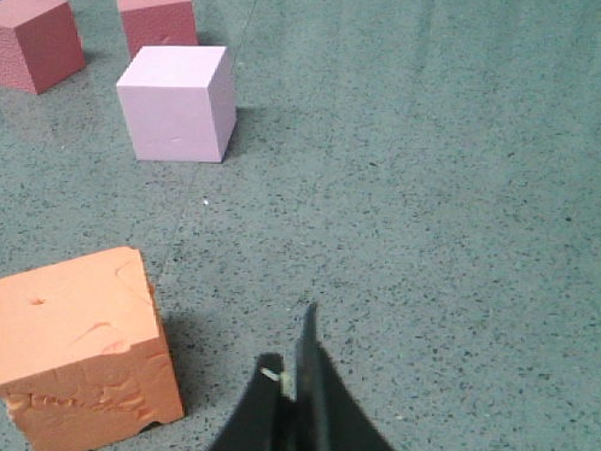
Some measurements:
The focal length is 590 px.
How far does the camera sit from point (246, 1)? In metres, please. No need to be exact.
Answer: 0.66
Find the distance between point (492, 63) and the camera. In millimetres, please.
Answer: 522
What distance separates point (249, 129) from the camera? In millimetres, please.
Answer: 457
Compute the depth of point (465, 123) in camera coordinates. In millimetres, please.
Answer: 451
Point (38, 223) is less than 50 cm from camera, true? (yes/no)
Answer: Yes
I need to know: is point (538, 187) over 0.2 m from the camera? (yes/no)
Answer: Yes
